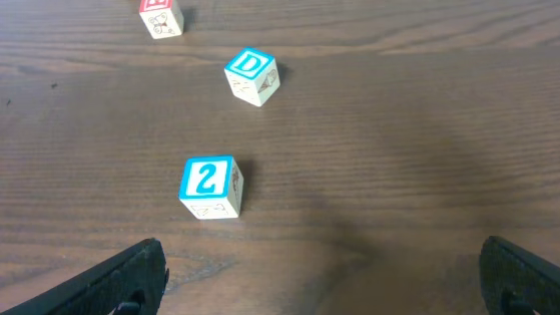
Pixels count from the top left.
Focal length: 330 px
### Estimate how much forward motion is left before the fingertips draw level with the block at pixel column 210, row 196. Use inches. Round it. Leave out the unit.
4

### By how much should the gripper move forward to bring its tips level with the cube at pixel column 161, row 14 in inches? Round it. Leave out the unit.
10

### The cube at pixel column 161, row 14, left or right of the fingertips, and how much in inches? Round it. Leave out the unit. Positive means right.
-6

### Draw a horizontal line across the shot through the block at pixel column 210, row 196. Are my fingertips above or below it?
below

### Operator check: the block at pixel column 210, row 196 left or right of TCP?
left

